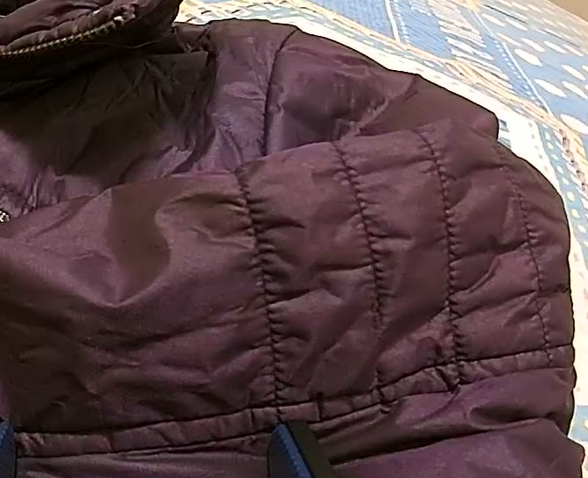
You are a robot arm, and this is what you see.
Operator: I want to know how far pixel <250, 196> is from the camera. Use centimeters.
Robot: 12.0
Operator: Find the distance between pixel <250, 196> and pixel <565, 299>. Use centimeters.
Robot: 9.1
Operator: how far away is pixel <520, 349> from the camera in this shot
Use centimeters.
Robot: 13.1
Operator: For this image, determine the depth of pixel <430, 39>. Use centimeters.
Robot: 39.8
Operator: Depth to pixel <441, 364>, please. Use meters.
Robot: 0.126
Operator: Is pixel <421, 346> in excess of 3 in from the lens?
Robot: Yes
